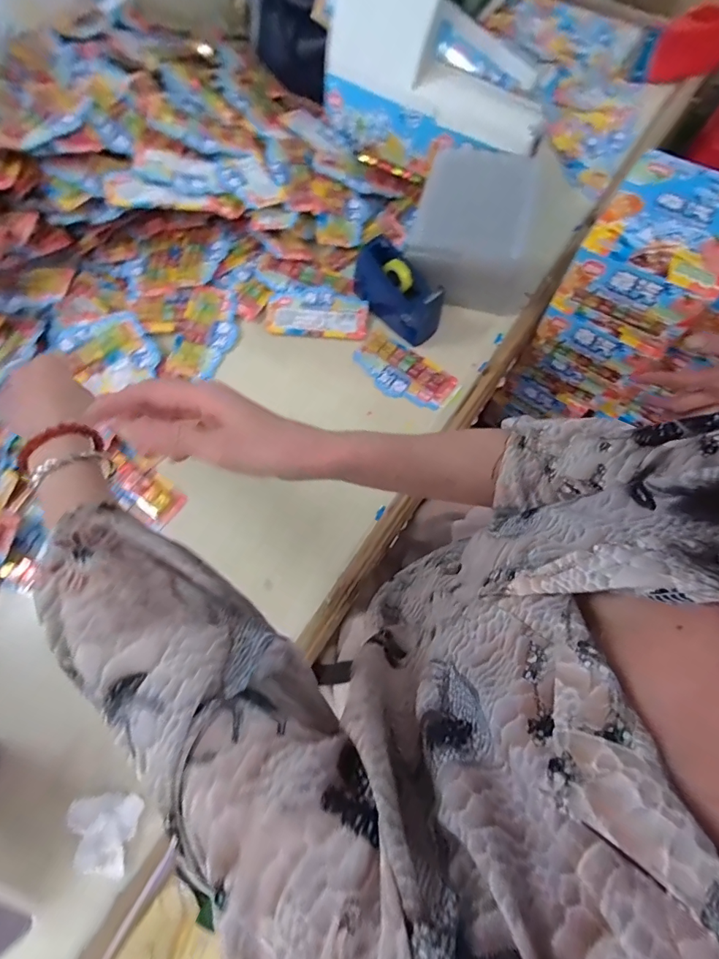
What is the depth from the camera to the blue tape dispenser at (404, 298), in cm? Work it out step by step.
Opposite edges: (358, 254), (438, 328)
Actual size parallel to the image plane ≈ 15.3 cm
Apparent size = √((438 − 358)² + (328 − 254)²) = 109 px
Focal length ≈ 420 px
Distance = focal length × actual size ÷ apparent size = 420 × 15.3 ÷ 109 = 59.0 cm
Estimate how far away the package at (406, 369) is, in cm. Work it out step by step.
Opposite edges: (359, 344), (447, 401)
Actual size parallel to the image plane ≈ 14.8 cm
Apparent size = √((447 − 359)² + (401 − 344)²) = 105 px
Distance = focal length × actual size ÷ apparent size = 420 × 14.8 ÷ 105 = 59.2 cm
